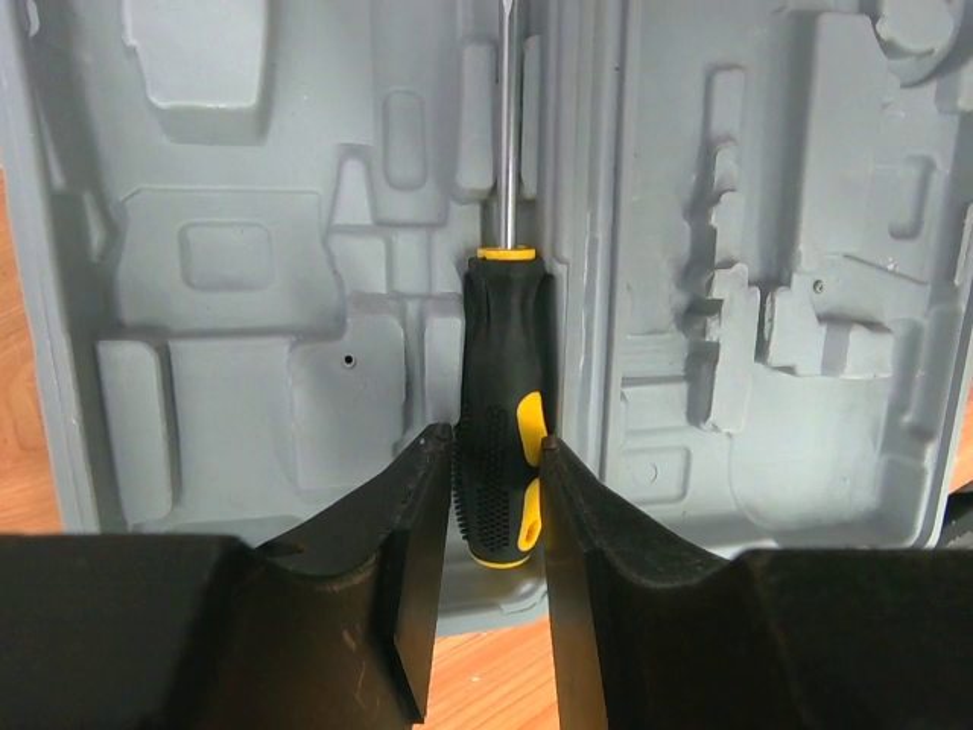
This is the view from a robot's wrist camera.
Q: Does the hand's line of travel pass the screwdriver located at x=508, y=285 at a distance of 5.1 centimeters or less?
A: yes
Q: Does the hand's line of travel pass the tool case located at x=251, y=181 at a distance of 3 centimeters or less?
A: no
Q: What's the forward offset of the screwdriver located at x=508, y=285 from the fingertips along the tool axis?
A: 2.4 centimeters along the approach axis.
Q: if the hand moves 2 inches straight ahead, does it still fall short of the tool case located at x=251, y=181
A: no
